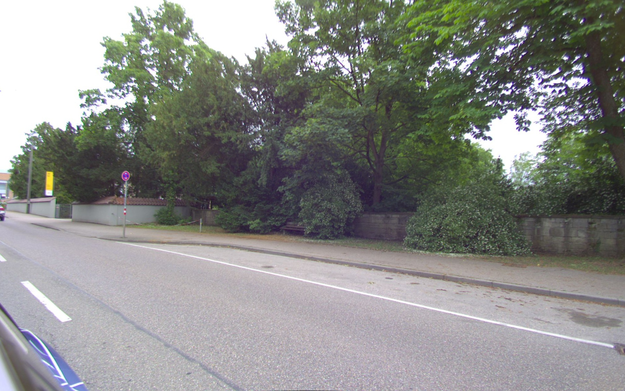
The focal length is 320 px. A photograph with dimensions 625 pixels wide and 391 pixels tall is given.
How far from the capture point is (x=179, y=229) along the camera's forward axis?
21.2m

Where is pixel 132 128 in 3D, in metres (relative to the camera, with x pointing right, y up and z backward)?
(-12.84, 4.71, -23.88)

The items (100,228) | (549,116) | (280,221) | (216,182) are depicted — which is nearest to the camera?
(549,116)

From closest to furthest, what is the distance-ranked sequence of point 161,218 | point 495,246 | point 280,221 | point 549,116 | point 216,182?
point 495,246 → point 549,116 → point 280,221 → point 216,182 → point 161,218

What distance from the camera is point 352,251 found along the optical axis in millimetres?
11546

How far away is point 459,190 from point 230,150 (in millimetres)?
12214

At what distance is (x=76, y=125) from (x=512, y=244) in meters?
28.3

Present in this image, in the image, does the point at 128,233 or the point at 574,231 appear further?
the point at 128,233

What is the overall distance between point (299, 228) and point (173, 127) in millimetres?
7760

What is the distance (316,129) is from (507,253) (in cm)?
738

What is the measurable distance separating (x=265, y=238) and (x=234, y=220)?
2.83m

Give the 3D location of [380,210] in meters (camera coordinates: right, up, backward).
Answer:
(3.51, -0.76, -15.71)

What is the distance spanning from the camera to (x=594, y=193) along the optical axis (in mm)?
11992

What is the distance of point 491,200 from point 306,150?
21.8ft

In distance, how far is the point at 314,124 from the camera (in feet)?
35.4

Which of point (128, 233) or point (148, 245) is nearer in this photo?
point (148, 245)

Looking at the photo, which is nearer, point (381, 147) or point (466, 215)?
point (466, 215)

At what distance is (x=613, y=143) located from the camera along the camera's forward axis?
9075 millimetres

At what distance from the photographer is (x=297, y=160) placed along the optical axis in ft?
42.1

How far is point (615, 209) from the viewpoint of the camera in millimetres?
10890

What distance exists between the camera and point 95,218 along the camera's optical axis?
79.6 feet

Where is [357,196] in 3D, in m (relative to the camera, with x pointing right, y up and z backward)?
(2.31, -0.11, -15.15)

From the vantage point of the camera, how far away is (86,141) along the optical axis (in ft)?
75.8
